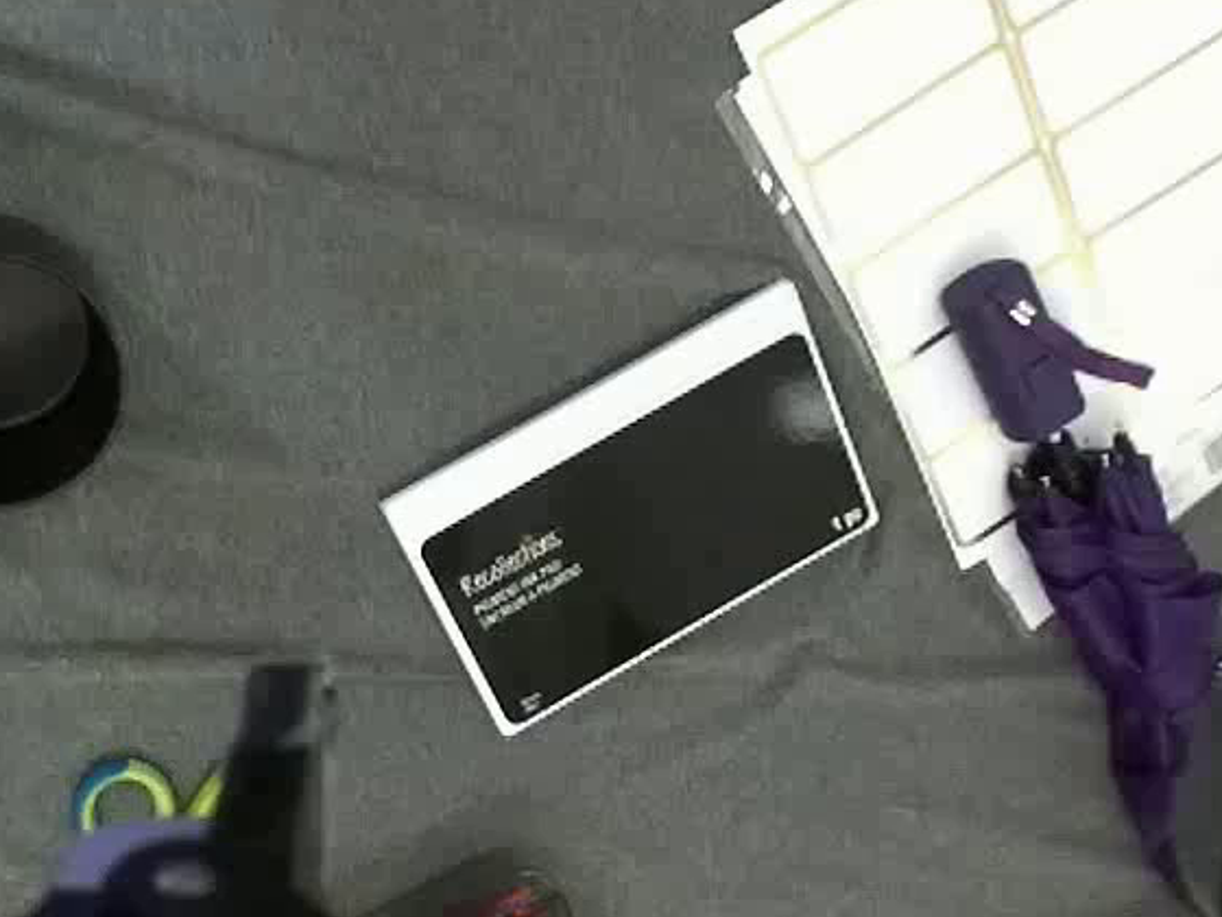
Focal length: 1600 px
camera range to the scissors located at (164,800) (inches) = 26.4
